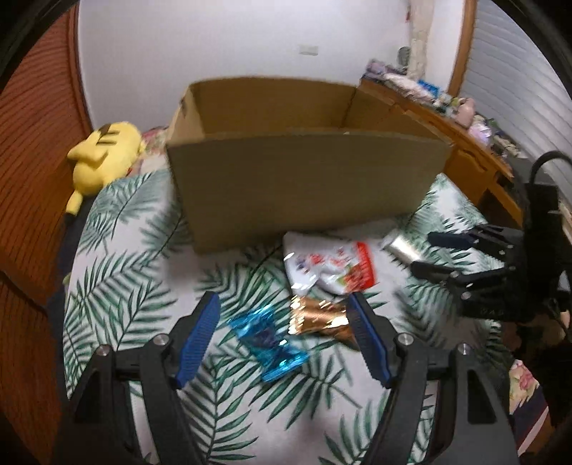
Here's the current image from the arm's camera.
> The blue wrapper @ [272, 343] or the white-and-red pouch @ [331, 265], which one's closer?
The blue wrapper is nearer the lens.
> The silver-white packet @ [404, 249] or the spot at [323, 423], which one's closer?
The spot at [323, 423] is nearer the lens.
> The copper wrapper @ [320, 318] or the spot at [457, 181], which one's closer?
The copper wrapper @ [320, 318] is nearer the lens.
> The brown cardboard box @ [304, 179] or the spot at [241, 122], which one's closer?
The brown cardboard box @ [304, 179] is nearer the lens.
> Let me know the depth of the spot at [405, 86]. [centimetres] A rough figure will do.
The camera is 123 centimetres from the spot at [405, 86].
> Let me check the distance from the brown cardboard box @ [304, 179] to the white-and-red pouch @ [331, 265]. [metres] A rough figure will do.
~0.08 metres
